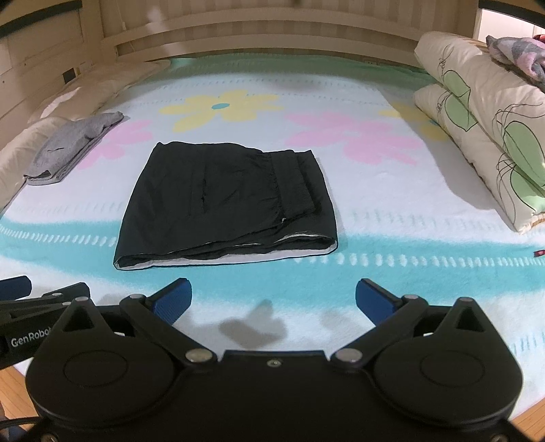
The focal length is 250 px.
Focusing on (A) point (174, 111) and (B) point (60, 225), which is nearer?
(B) point (60, 225)

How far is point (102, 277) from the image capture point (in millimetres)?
272

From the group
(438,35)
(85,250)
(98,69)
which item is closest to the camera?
(85,250)

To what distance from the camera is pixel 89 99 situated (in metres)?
0.665

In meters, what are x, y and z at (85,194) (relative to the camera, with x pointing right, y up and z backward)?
(-0.371, 0.059, -0.388)

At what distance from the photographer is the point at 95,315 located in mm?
65

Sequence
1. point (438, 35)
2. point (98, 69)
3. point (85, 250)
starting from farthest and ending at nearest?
point (98, 69), point (438, 35), point (85, 250)

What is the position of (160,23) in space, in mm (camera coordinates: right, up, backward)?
(-562, 975, -837)

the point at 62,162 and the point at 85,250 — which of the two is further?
the point at 62,162

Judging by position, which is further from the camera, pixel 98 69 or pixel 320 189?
pixel 98 69

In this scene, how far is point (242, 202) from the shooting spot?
324 mm

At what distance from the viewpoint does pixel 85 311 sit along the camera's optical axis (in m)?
0.067

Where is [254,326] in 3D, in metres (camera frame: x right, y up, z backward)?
(-0.023, -0.101, -0.240)

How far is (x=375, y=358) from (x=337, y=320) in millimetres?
200

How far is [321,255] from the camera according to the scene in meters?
0.297

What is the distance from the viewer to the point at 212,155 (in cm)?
38.1

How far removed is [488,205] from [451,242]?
16.6 centimetres

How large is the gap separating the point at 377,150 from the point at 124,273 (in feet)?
1.572

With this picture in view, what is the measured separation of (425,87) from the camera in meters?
0.577

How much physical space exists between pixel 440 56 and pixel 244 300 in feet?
2.212

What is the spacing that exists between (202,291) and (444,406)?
262mm

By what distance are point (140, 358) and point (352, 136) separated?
531 mm

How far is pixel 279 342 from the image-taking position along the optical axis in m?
0.229
